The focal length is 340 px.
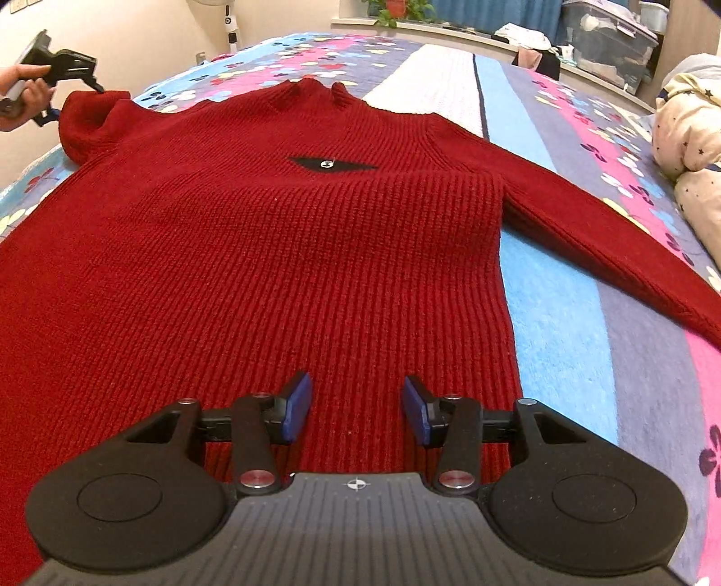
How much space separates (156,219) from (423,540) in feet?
0.925

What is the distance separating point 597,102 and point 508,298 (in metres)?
1.291

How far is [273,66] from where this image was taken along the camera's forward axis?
66.4 cm

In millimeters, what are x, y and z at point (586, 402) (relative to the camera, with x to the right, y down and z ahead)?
(142, 63, 168)

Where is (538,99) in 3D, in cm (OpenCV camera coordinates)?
(47.7, -53.2, 67.7)

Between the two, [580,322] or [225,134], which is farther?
[225,134]

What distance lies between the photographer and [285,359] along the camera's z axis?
0.557ft

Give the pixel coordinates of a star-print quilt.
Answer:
(689, 135)

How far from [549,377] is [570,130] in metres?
0.635

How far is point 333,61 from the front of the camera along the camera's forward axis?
0.692 metres

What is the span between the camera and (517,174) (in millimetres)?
305

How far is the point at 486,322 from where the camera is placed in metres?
0.188

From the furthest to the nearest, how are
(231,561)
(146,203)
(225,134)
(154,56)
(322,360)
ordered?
(154,56) > (225,134) > (146,203) > (322,360) > (231,561)

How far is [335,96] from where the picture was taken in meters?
0.401

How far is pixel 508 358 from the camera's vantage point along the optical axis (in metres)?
0.172

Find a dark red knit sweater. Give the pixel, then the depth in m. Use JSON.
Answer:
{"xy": [280, 252], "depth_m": 0.211}

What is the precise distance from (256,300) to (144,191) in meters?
0.192

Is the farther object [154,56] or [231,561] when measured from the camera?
[154,56]

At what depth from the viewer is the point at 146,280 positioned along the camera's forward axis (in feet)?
0.647
